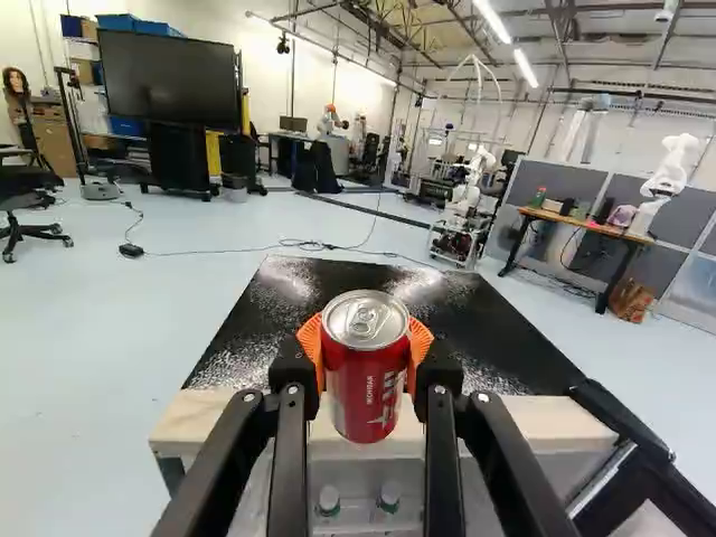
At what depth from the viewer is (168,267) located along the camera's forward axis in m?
1.954

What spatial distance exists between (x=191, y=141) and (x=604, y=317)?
4.988m

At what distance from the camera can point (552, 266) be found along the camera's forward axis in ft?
10.214

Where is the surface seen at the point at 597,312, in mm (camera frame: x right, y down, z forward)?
(2094, 282, 2438)

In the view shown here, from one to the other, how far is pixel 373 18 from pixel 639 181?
23.480 feet

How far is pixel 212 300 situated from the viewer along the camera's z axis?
1.675 meters

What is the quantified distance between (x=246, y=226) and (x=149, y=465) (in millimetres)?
2647

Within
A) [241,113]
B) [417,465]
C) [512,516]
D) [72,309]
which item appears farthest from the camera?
[241,113]

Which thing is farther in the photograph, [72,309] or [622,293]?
[622,293]

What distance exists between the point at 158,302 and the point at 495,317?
1.838 metres

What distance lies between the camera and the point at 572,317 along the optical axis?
2273 millimetres

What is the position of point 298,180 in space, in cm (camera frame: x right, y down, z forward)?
(-150.2, -212.6, 561.3)

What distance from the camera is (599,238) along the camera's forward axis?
2.766m

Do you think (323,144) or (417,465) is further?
(323,144)

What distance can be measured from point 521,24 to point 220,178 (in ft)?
23.533

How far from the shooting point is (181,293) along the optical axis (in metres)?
1.689

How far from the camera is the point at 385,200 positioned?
6.028 meters

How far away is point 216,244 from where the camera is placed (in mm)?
2468

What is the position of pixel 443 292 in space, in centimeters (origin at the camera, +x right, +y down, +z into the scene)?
(14.2, 2.1, 51.6)

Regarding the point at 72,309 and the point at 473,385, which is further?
the point at 72,309

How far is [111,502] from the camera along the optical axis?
0.714m

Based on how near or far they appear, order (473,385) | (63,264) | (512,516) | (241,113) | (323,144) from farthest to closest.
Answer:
1. (323,144)
2. (241,113)
3. (63,264)
4. (473,385)
5. (512,516)

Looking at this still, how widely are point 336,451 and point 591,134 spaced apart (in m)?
4.009
